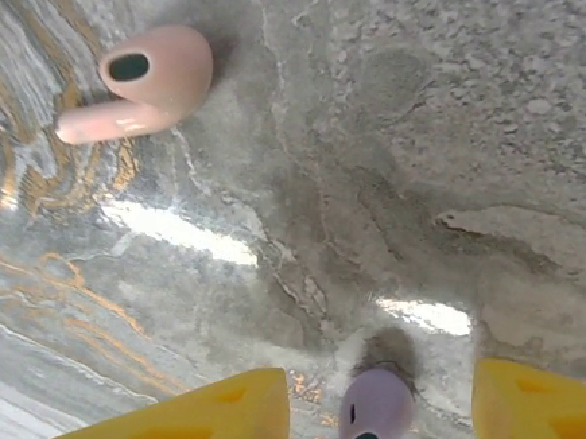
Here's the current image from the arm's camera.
If a tool sweeps the pink earbud at pixel [160, 70] rightward in the camera image, does the pink earbud at pixel [160, 70] get closer to the lilac earbud at pixel [376, 414]?
=> yes
The pink earbud at pixel [160, 70] gets reached by a sideways scan starting at the image centre if the scan goes which way, right or left?
=> left
